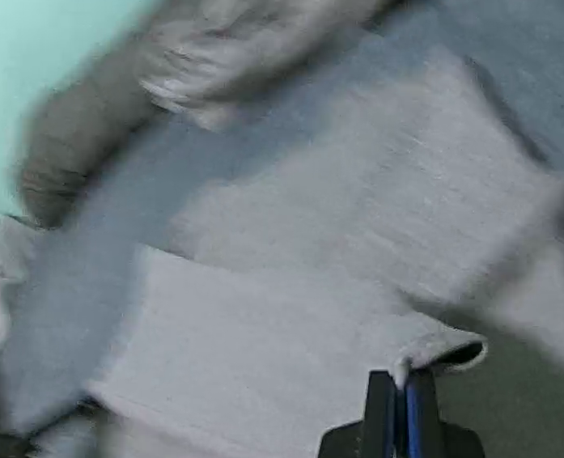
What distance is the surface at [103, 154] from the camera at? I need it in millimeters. ~1055 mm.
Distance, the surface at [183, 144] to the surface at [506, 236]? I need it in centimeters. ~70.1 cm.
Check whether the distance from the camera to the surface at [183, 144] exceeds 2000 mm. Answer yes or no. No.
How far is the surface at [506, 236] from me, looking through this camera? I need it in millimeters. ~259 mm.
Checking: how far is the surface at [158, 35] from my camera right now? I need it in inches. ~38.5 in.
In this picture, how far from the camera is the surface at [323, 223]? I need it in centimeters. ~41.2 cm.
